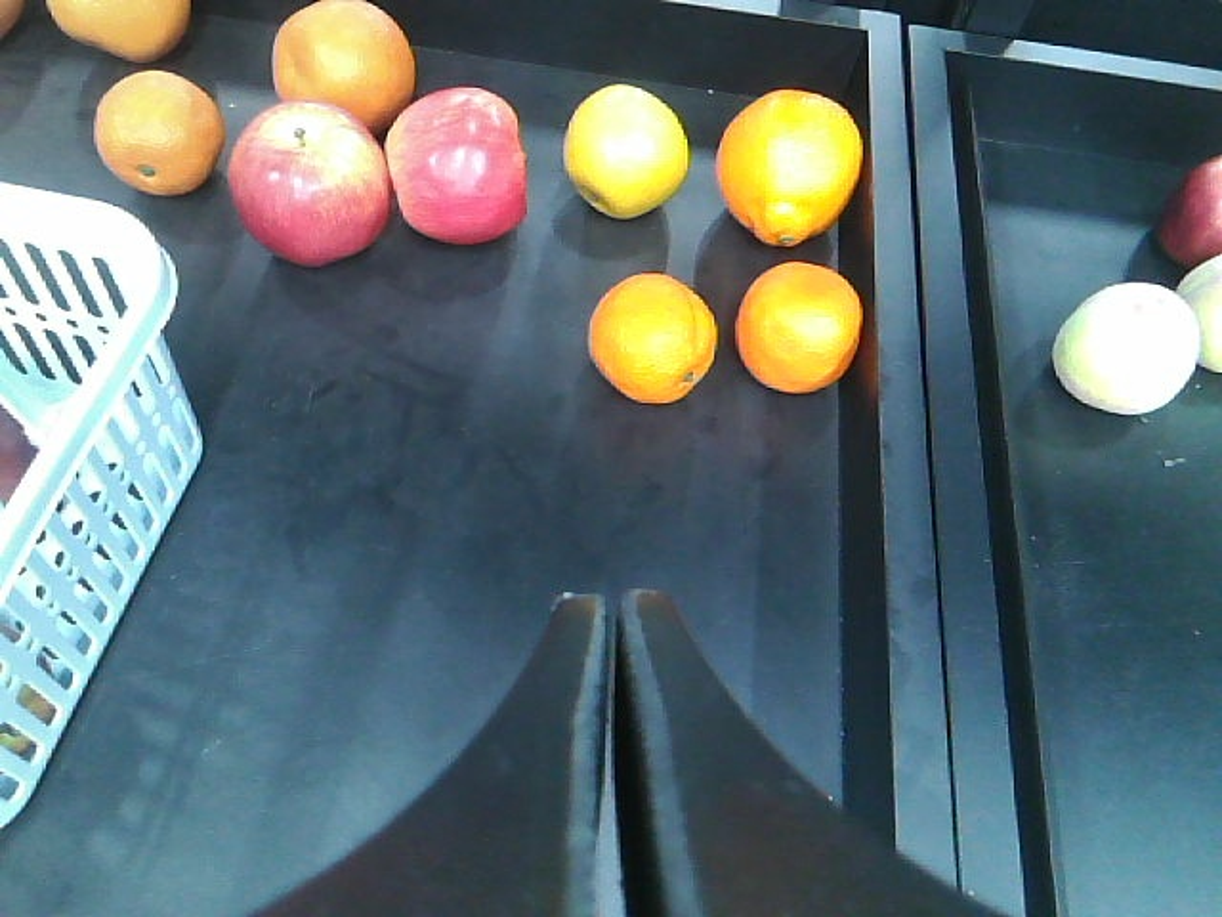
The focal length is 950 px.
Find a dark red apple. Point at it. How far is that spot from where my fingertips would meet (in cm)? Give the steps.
Where the fingertips would meet: pixel (612, 662), depth: about 12.0 cm
Dark red apple: pixel (455, 157), depth: about 56.5 cm
Forward = object depth - fingertip depth = 56.5 - 12.0 = 44.5 cm
Right of the fingertips: about -9.3 cm
Down from the fingertips: about -19.0 cm
Distance = sqrt(forward^2 + right^2 + down^2) = sqrt(44.5^2 + (-9.3)^2 + (-19.0)^2) = 49.3 cm
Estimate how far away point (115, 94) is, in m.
0.60
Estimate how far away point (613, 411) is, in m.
0.57
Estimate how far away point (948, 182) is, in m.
0.61
